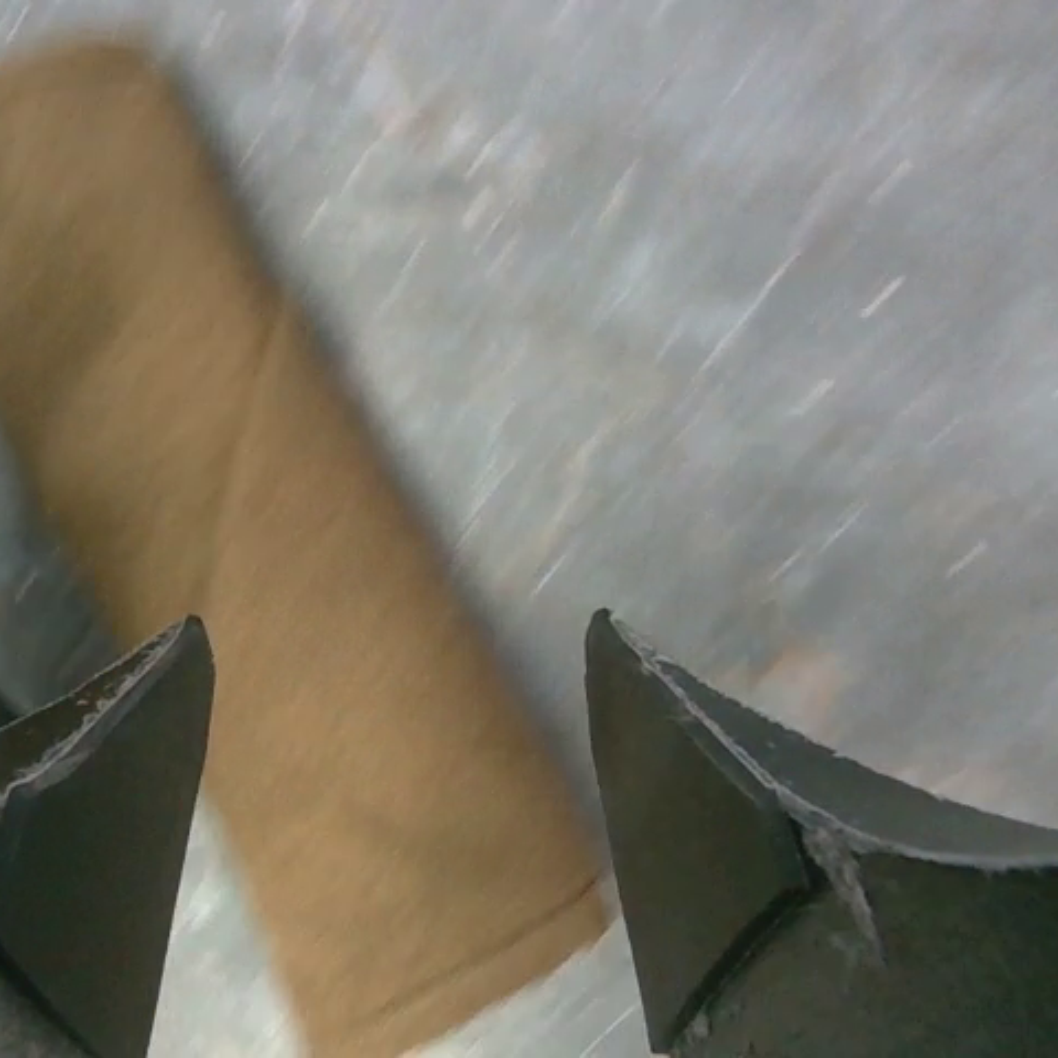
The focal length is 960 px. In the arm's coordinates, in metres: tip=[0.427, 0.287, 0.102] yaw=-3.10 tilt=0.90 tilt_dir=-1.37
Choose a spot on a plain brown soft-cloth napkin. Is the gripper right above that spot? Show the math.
Plain brown soft-cloth napkin: pixel (234, 519)
Going straight down, the gripper lands at: (462, 601)
Offset right in the picture ≈ -0.053 m
Offset up in the picture ≈ 0.020 m
Picture right, in the arm's axes = (cos(yaw), sin(yaw)) = (cos(-3.10), sin(-3.10)) = (-0.999, -0.042)
Picture up, in the arm's axes = (-sin(yaw), cos(yaw)) = (0.042, -0.999)
Move = offset right × picture right + offset up × picture up = -0.053 × (-0.999, -0.042) + 0.020 × (0.042, -0.999) = (0.054, -0.018) m
Goal = tip + move = (0.427, 0.287) + (0.054, -0.018) = (0.481, 0.269) m
Distance to move = √(0.054² + (-0.018)²) = 0.057 m
Lined up (within 0.02 m)? 0.057 ≥ 0.02, so no
